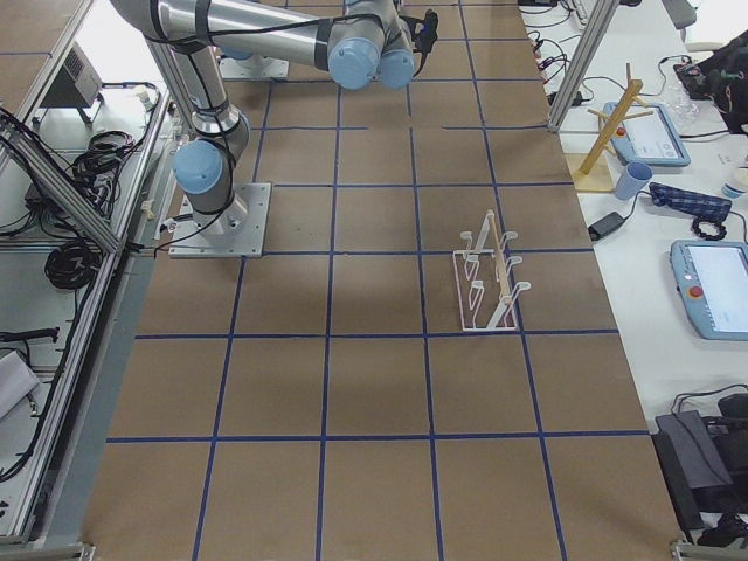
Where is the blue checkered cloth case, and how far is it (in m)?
(685, 200), 1.306 m
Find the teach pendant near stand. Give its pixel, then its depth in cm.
(653, 139), 146.2 cm
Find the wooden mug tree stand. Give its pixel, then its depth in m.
(591, 171), 1.400 m
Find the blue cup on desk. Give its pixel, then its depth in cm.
(636, 174), 130.7 cm
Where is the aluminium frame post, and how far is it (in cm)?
(598, 22), 110.2 cm
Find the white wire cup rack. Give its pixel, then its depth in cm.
(487, 291), 111.2 cm
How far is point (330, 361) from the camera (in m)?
1.028
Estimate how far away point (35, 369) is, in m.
1.679
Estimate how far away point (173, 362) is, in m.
1.028
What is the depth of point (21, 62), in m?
1.551
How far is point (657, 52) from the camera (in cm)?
173.7
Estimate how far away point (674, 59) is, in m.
1.707
